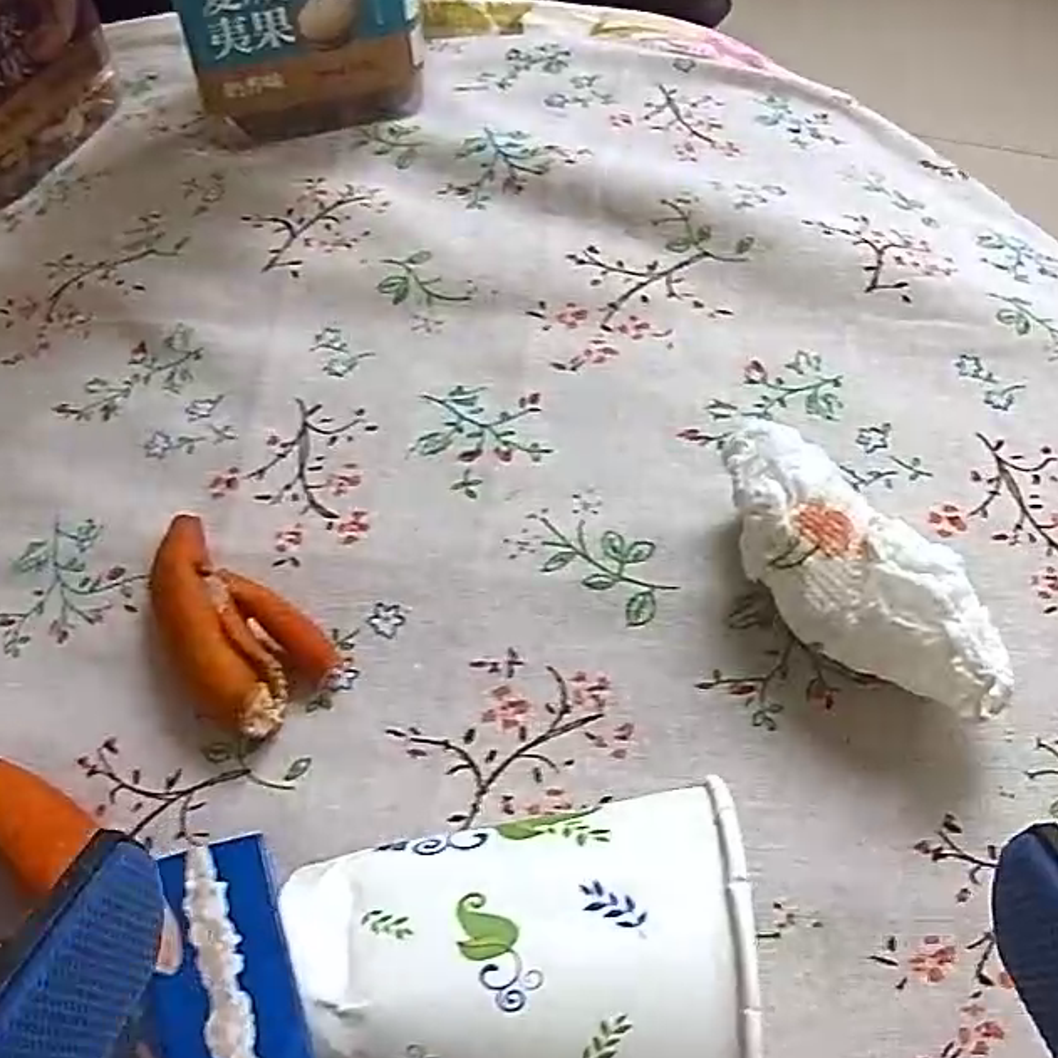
If a depth cutoff kept only the closer of the paper cup at (567, 1001) and the crumpled tissue at (862, 584), would the paper cup at (567, 1001) be kept? Return JSON.
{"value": "yes"}
Hit the crumpled tissue at (862, 584) sideways toward the farthest side edge of the frame. Which way is that, right or left? Return JSON.
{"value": "left"}
Would the horizontal pixel coordinate of the centre be larger than that of the crumpled tissue at (862, 584)? Return JSON.
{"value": "no"}
Which side should I shove the blue carton at (186, 1001) from, right or left, so it slides out of the frame across the closer side edge? Return JSON.
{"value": "right"}
Which side border of the image, right or left, has more space between it and the blue carton at (186, 1001)? Return JSON.
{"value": "right"}
